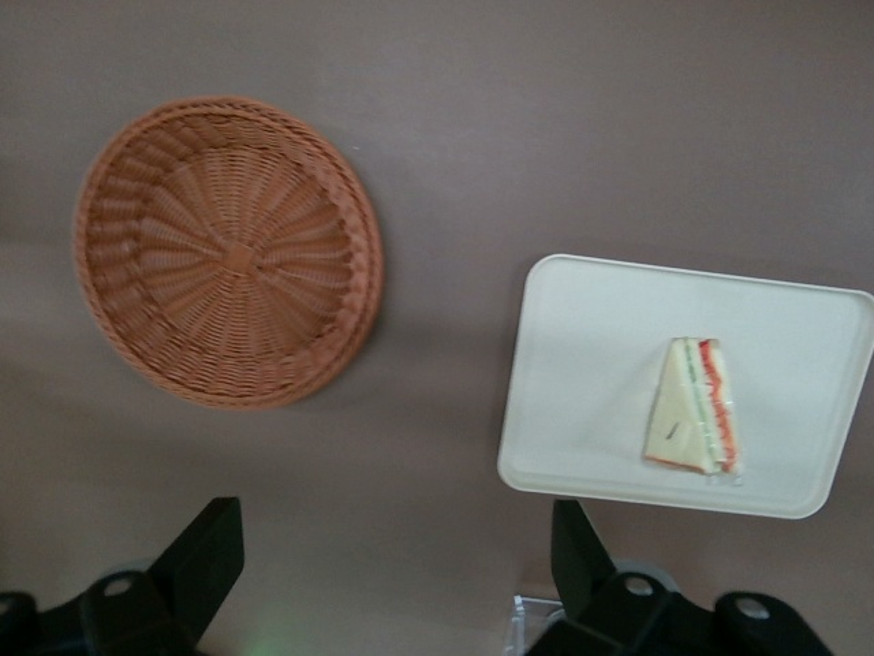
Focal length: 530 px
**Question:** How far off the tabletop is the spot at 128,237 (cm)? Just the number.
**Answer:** 2.0

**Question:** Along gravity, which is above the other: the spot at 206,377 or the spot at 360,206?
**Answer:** spot at 360,206

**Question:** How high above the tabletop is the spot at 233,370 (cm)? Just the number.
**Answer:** 2.4

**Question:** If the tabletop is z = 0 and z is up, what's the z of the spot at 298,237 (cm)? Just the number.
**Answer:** 1.6

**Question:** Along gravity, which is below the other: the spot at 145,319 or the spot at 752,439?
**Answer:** spot at 752,439

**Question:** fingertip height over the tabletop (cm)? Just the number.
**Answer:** 40.6

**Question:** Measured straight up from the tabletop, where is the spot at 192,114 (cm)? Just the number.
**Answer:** 5.3

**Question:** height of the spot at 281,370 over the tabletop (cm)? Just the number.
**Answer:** 2.7

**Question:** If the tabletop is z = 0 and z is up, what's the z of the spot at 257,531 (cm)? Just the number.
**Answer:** 0.0

